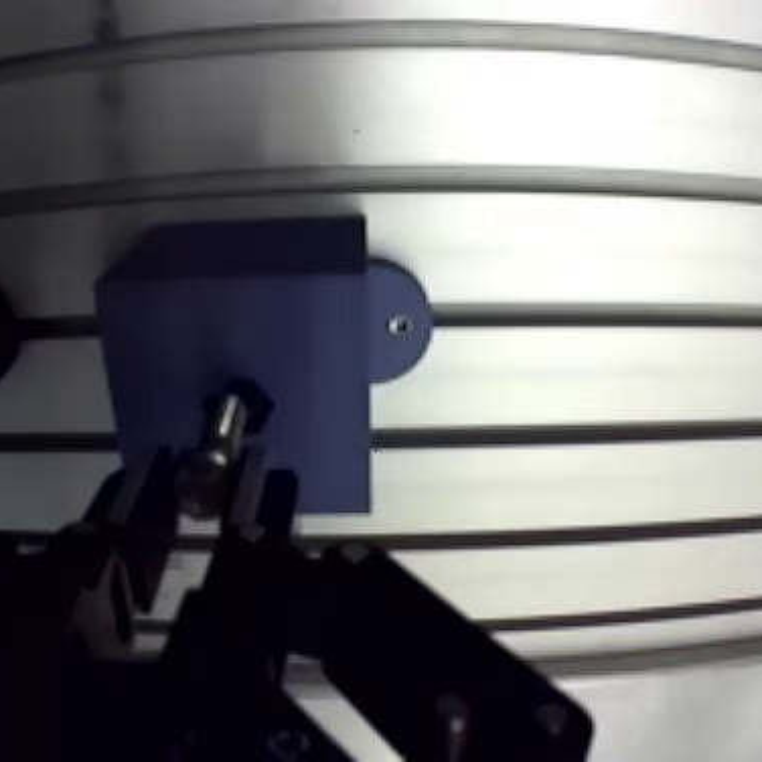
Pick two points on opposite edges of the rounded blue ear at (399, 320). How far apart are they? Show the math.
Actual span ≈ 3.8 cm
Edge pixels: (397, 267), (402, 374)
Span in the image = √((402 − 397)² + (374 − 267)²) = 107 px
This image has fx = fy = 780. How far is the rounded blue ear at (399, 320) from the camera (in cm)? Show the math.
Depth = focal length × actual span ÷ span in the image = 780 × 3.8 ÷ 107 = 27.7 cm
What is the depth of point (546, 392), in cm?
28.9
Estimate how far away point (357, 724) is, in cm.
35.2
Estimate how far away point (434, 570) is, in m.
0.328
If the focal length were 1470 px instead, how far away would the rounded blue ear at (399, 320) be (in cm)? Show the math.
Depth = focal length × actual span ÷ span in the image = 1470 × 3.8 ÷ 107 = 52.2 cm
